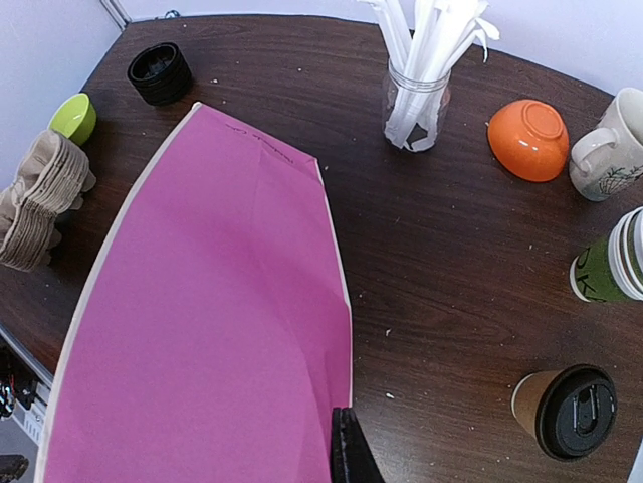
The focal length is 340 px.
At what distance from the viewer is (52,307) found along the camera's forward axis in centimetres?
41.0

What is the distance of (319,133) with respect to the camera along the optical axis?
0.43m

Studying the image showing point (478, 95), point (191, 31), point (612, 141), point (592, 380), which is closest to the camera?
point (592, 380)

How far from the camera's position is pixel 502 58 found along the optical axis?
437 mm

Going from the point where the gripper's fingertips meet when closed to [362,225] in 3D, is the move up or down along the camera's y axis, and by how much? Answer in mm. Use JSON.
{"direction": "up", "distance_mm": 69}

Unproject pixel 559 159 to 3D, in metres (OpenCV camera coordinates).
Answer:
(0.286, -0.097, 0.344)

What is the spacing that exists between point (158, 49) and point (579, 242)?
0.66 meters

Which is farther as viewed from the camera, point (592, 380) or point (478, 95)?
point (478, 95)

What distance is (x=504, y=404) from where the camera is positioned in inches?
12.10

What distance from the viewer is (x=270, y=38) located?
0.50 meters

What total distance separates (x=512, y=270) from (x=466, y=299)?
0.219 ft

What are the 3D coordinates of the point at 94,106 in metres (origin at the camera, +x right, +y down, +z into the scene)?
(-0.450, -0.257, 0.523)

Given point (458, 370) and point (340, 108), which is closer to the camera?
point (458, 370)

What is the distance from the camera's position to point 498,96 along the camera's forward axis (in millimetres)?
417

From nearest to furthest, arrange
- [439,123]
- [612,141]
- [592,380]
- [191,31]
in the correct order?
1. [592,380]
2. [612,141]
3. [439,123]
4. [191,31]

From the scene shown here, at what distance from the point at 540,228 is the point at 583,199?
8.9cm

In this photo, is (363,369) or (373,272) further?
(373,272)

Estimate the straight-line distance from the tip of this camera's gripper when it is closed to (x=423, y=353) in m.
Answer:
0.27

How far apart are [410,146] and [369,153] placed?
5.3 cm

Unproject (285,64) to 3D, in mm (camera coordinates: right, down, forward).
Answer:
(-62, -266, 475)

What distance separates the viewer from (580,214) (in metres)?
0.35

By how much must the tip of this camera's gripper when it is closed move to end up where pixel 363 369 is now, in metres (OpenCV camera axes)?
(0.037, 0.084, 0.249)

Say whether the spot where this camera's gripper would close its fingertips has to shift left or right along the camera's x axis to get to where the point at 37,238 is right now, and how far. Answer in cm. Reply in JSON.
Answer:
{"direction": "left", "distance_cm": 42.6}

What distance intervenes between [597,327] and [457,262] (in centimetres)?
20.5

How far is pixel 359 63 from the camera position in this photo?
0.46 m

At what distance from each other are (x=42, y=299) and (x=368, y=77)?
24.35 inches

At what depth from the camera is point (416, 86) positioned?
0.29 m
